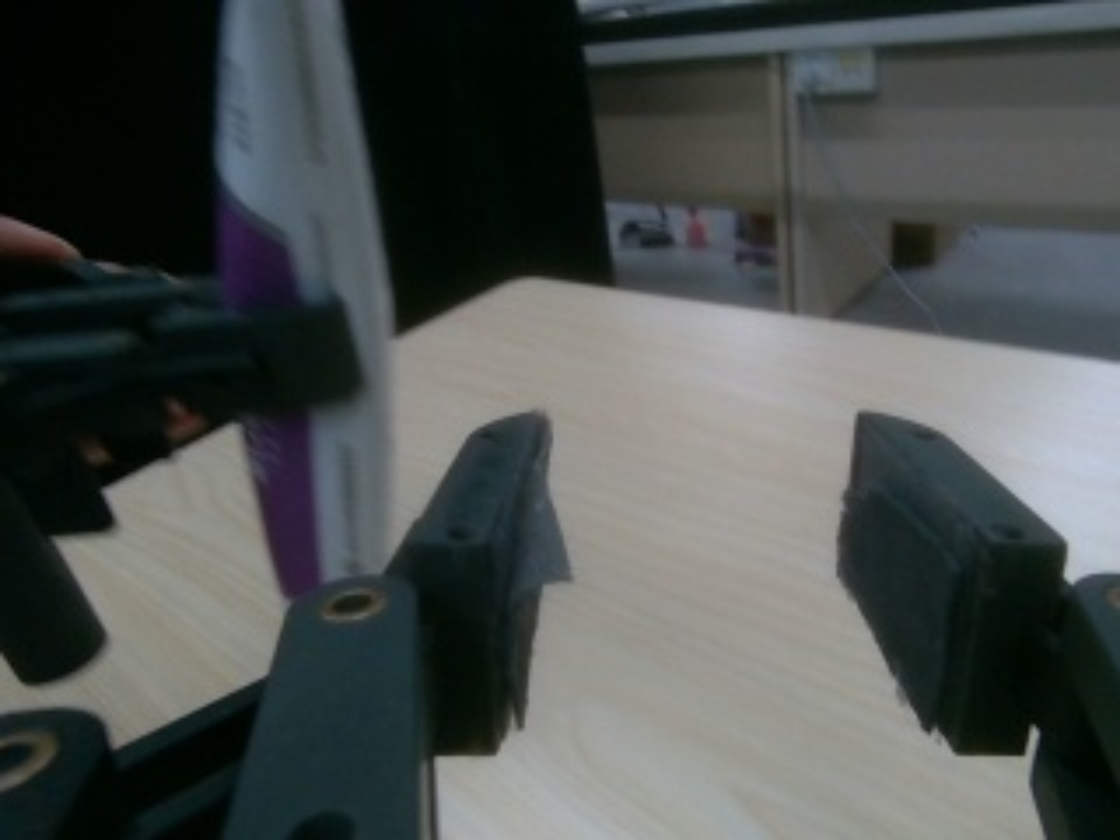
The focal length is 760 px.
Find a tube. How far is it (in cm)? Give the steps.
Pixel: (299, 278)
Endpoints: (232, 303), (388, 280)
Apparent size = sqrt((388 - 232)^2 + (303 - 280)^2) = 158 px
Actual size: about 3.4 cm
Distance from the camera = focal length * actual size / apparent size = 760 * 3.4 / 158 = 16.4 cm
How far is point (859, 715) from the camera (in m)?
0.259
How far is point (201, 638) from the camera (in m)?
0.343
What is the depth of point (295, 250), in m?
0.159
